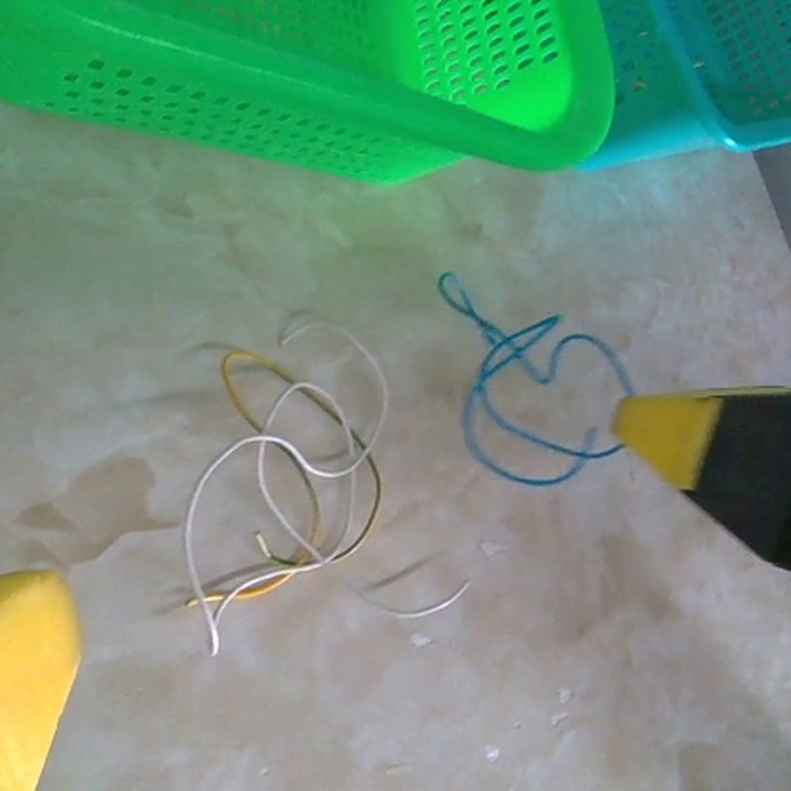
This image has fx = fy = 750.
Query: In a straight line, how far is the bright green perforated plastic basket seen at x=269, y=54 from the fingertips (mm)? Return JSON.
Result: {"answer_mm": 155}
